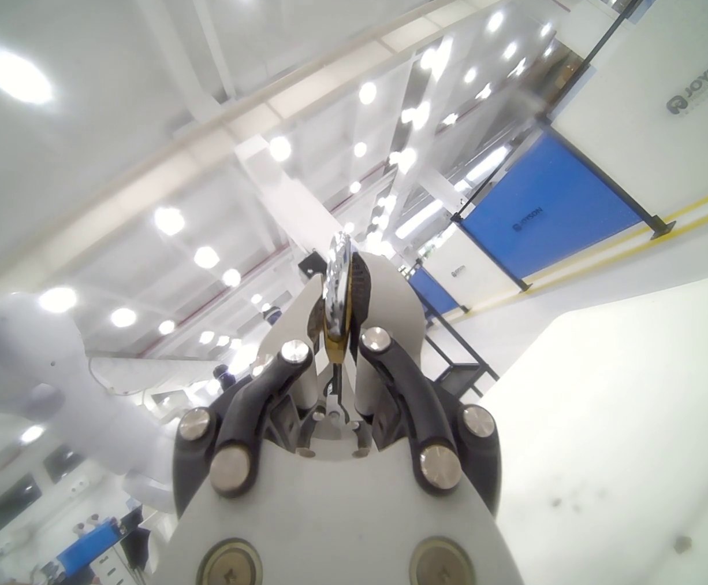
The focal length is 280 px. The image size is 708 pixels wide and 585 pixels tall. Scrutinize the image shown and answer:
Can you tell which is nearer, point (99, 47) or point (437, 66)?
point (99, 47)

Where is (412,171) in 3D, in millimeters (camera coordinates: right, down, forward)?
(1023, -2148, 4831)

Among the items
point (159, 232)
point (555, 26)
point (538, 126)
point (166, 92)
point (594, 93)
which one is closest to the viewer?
point (594, 93)

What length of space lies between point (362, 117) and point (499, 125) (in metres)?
3.248

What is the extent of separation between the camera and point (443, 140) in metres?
4.693

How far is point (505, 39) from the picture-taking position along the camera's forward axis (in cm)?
355.0

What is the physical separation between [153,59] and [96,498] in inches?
228.57

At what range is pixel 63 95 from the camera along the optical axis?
1660 mm

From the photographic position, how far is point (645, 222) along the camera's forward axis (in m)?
1.770

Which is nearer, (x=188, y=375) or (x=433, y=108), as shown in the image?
(x=433, y=108)

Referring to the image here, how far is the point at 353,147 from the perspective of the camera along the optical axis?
391.8 cm

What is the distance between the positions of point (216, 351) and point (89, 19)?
592.9cm

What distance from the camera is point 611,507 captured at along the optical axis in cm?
23.4

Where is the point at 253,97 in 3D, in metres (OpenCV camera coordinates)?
(-0.956, -1.855, 2.470)

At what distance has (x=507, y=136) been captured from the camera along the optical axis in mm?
5089

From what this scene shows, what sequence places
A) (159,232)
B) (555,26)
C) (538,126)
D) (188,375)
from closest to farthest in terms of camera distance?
(538,126) < (159,232) < (555,26) < (188,375)

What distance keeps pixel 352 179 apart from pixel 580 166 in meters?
3.292

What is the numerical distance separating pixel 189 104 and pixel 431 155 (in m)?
3.911

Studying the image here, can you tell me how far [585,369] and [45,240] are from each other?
358.7 cm

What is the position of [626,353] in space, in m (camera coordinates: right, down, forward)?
(0.375, 0.084, 0.374)

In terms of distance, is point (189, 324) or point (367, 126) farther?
point (189, 324)

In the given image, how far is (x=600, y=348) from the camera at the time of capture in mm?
425

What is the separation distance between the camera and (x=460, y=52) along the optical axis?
326.1 centimetres
